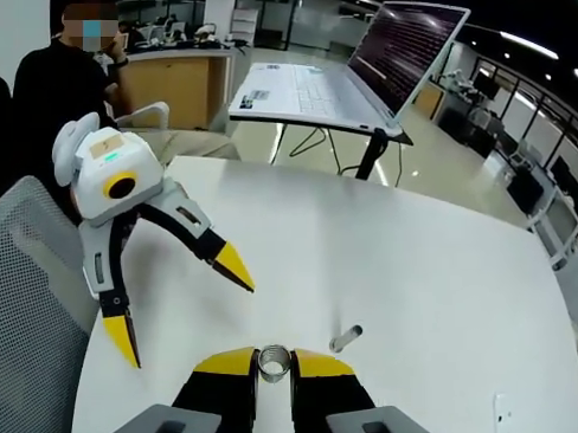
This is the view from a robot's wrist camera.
Input: Please report the distance between the lens and the bare pin seen at column 345, row 338.
A. 39.6 centimetres
B. 22.6 centimetres
C. 69.6 centimetres
D. 12.9 centimetres
Output: B.
Input: Find the depth of the point at column 220, row 59.
A. 88.1 centimetres
B. 45.8 centimetres
C. 169.2 centimetres
D. 23.8 centimetres
Output: C.
Input: What distance separates the point at column 216, row 344 from the camera?
A. 12.8 centimetres
B. 23.0 centimetres
C. 7.1 centimetres
D. 4.0 centimetres
Output: B.
Input: Is the point at column 134, row 115 further away from the camera than the point at column 196, row 52?
A. No
B. Yes
Output: A.
